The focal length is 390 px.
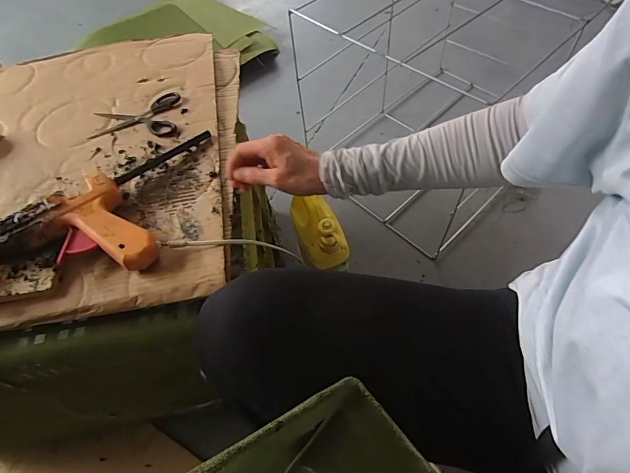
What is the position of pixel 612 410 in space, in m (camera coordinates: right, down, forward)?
(0.167, 0.097, 0.217)

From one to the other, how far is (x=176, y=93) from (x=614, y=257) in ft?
2.062

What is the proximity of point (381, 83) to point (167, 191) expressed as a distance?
712 mm

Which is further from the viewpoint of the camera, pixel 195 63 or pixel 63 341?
pixel 195 63

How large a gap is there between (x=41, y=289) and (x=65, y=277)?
1.01 inches

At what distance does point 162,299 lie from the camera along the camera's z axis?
44.7cm

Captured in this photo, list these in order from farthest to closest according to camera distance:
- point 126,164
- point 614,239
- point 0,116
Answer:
point 0,116 → point 126,164 → point 614,239

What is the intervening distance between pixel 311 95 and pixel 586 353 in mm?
1109

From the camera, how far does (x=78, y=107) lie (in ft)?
2.124

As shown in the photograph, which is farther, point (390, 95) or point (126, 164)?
point (390, 95)

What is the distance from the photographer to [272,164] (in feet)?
1.447

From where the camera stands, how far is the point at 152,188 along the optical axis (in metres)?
0.540

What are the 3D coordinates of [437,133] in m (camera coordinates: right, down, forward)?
(0.133, -0.111, 0.412)

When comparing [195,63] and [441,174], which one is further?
[195,63]

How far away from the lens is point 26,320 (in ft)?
1.458

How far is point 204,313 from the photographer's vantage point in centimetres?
33.4

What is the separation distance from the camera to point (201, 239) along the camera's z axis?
1.581 feet

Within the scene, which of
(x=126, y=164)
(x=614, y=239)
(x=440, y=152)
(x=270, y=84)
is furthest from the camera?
(x=270, y=84)

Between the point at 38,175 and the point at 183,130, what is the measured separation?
0.711 ft

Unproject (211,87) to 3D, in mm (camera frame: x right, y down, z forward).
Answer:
(-173, -250, 644)

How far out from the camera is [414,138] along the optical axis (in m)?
0.414

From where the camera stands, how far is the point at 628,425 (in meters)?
0.208

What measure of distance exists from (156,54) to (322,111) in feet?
2.006
